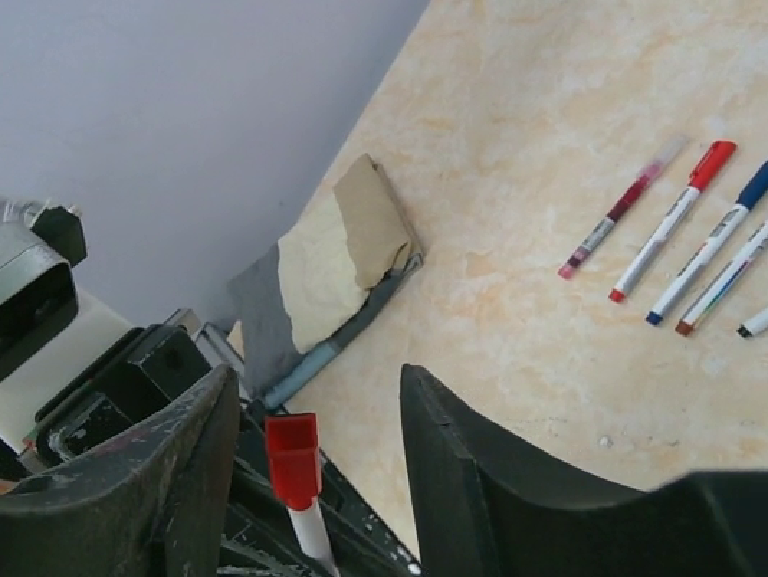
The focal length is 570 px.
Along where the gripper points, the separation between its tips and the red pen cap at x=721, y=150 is 26 centimetres.
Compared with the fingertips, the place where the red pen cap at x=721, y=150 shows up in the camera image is higher.
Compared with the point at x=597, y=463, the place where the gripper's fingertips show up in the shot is higher.
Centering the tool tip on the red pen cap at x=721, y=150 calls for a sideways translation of 29 centimetres right.
